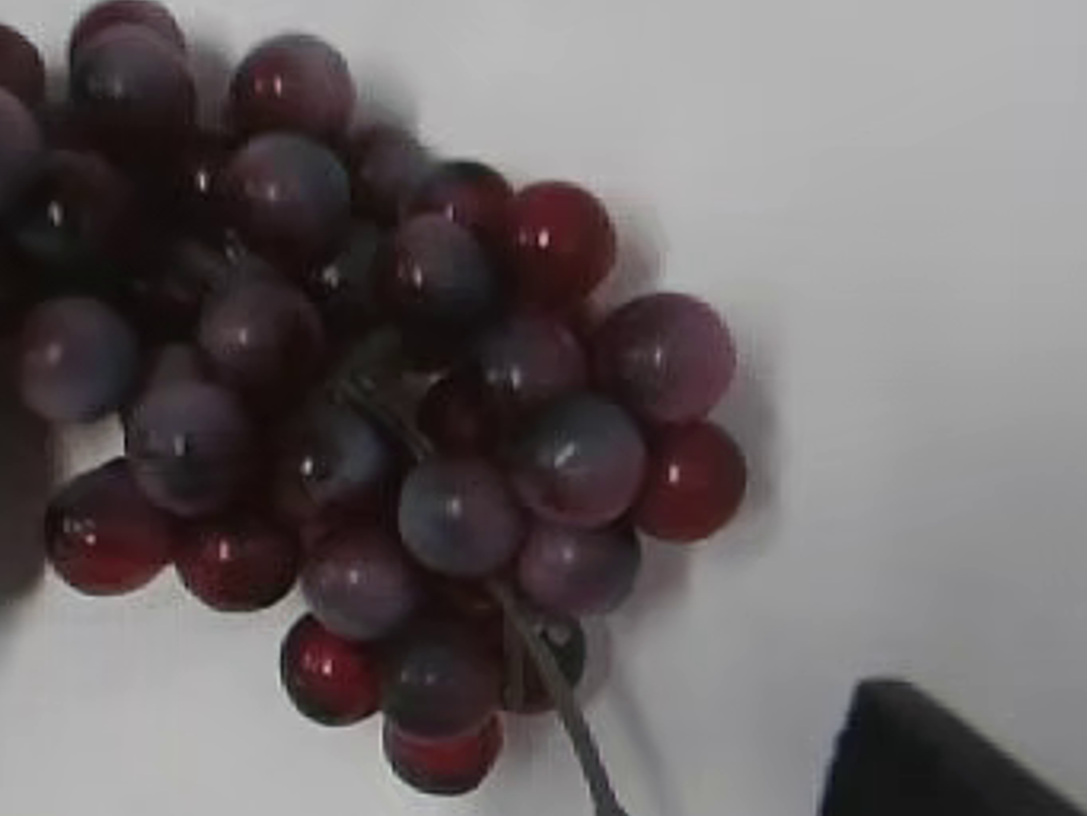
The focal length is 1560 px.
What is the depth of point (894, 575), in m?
0.246
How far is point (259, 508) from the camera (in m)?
0.215
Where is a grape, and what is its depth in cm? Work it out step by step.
Location: (661, 349)
Endpoints: (618, 310), (712, 405)
Apparent span = √((712 − 618)² + (405 − 310)²) = 134 px
Actual span ≈ 1.9 cm
Depth = focal length × actual span ÷ apparent span = 1560 × 1.9 ÷ 134 = 22.1 cm
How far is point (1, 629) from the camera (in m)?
0.254
